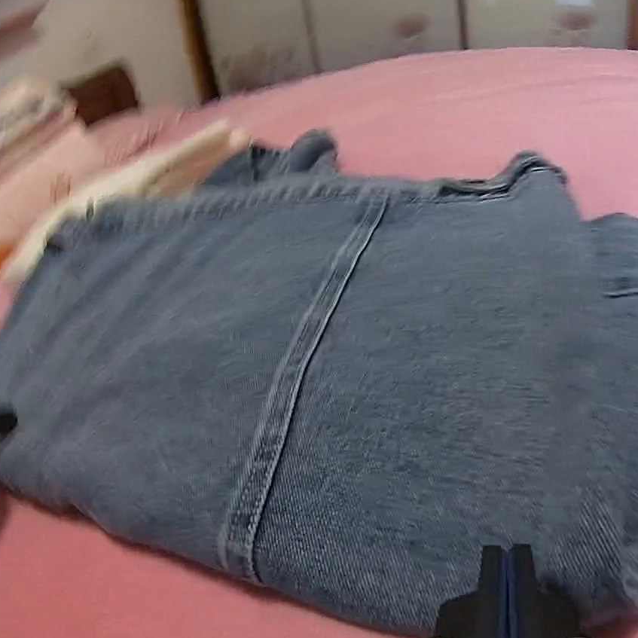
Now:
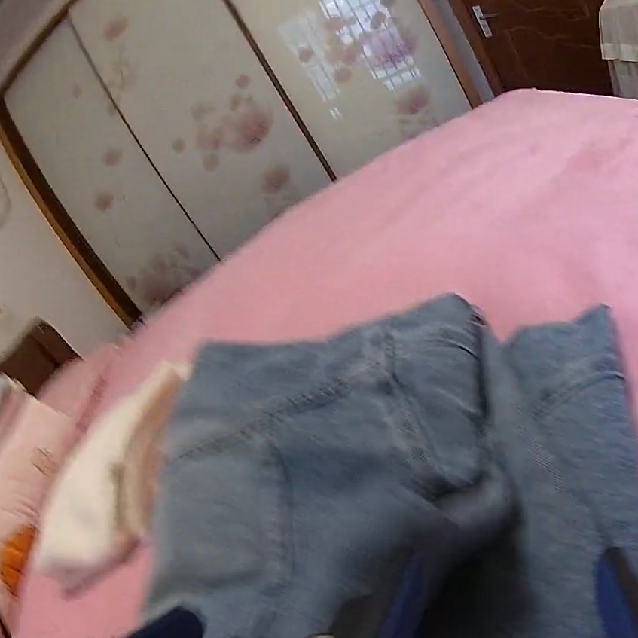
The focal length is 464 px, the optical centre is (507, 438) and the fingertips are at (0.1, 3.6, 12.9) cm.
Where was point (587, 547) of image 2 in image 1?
[605, 459]
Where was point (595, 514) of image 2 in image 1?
[630, 429]
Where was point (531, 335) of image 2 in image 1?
[631, 224]
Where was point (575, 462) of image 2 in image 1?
[629, 364]
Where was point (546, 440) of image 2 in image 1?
[605, 325]
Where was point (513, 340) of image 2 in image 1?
[609, 220]
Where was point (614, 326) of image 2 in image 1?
out of view
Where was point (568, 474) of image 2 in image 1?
[616, 371]
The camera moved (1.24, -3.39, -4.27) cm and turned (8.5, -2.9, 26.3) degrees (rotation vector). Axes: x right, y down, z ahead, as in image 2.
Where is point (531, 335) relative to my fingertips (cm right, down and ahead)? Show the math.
Same point in image 1: (631, 224)
Lens distortion: too large to triangulate
Estimated depth ~ 26.2 cm
Right of the camera = (x - centre x) * depth / focal length = (531 - 507) * 26.2 / 464 = 1.4 cm
Down from the camera = (y - centre y) * depth / focal length = (335 - 438) * 26.2 / 464 = -5.8 cm
From the fingertips = (right, down, depth) - fingertips = (1.4, -5.8, 26.2) - (0.1, 3.6, 12.9) = (1.3, -9.4, 13.3) cm
Between the fingers? no
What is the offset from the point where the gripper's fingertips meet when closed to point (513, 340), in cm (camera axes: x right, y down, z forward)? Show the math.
Same point in image 1: (609, 220)
Lens distortion: too large to triangulate
Estimated depth ~ 26.7 cm
Right of the camera = (x - centre x) * depth / focal length = (513 - 507) * 26.7 / 464 = 0.3 cm
Down from the camera = (y - centre y) * depth / focal length = (340 - 438) * 26.7 / 464 = -5.6 cm
From the fingertips = (right, down, depth) - fingertips = (0.3, -5.6, 26.7) - (0.1, 3.6, 12.9) = (0.2, -9.2, 13.8) cm
Between the fingers? no
